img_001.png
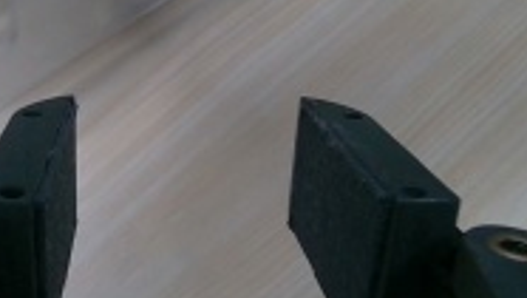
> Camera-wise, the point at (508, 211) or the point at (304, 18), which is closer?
The point at (508, 211)
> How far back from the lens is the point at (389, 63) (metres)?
About 0.233 m
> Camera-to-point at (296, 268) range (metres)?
About 0.189 m
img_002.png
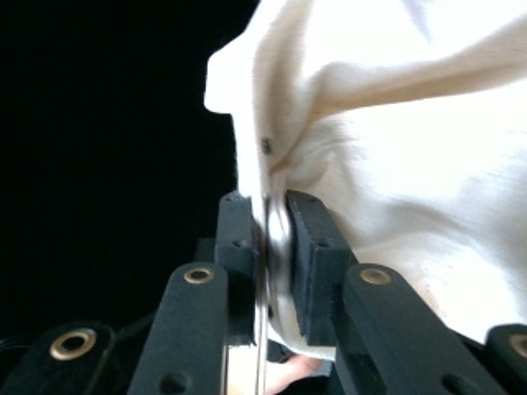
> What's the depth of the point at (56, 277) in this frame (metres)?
About 1.016 m
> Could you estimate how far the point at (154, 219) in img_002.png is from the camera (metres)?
About 1.121 m
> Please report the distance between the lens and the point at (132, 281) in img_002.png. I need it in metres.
About 1.154 m
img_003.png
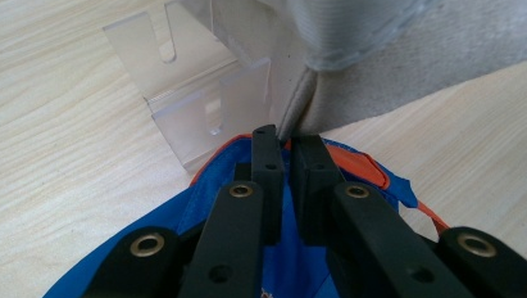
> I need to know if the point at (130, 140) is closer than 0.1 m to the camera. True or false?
False
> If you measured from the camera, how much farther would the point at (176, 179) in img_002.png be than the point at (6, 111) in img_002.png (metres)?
About 0.274 m
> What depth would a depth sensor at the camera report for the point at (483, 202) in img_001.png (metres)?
About 0.208 m
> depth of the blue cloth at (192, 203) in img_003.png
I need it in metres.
About 0.129 m
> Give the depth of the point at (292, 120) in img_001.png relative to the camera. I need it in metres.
About 0.216 m
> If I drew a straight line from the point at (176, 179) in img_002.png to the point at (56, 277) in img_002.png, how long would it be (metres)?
About 0.459 m
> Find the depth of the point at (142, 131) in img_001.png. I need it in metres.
About 0.206 m
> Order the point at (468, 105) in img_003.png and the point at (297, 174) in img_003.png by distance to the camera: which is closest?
The point at (297, 174) in img_003.png
